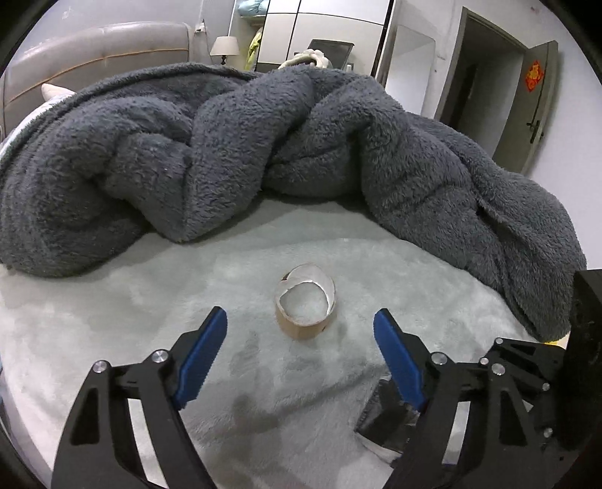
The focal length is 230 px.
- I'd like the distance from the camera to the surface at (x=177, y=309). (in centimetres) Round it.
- Around 15 centimetres
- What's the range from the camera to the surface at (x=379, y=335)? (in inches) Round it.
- Around 4 inches
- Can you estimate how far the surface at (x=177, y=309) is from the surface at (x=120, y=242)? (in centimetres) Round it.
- Around 9 centimetres
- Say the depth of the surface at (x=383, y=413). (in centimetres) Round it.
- Around 10 centimetres
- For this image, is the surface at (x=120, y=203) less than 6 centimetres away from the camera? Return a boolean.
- False
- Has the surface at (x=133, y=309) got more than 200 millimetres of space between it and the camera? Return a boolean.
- False
